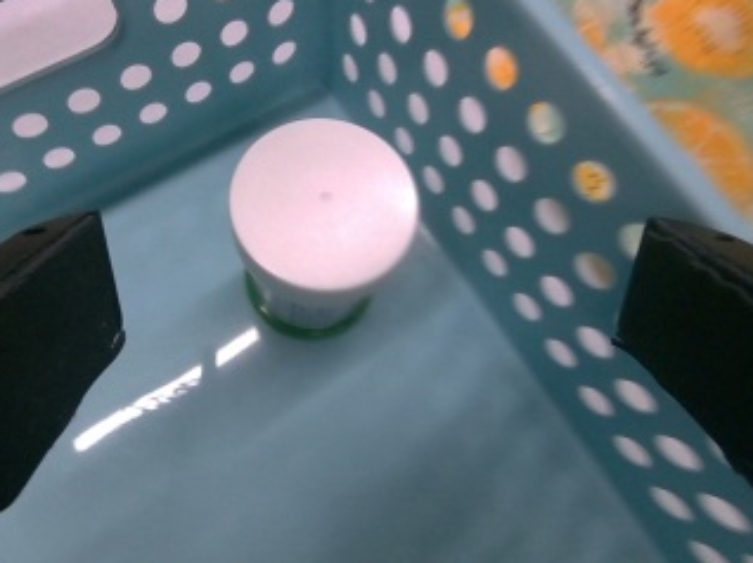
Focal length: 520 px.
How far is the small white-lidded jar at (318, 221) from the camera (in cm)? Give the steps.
Physical size ≈ 3.9 cm
Endpoints: (240, 248), (416, 189)
Size in the image = √((416 - 240)² + (248 - 189)²) = 186 px
Distance = focal length × physical size / size in the image = 520 × 3.9 / 186 = 10.9 cm
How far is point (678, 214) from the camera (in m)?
0.09
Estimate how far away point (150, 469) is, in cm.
14.3
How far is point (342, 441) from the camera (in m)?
0.15
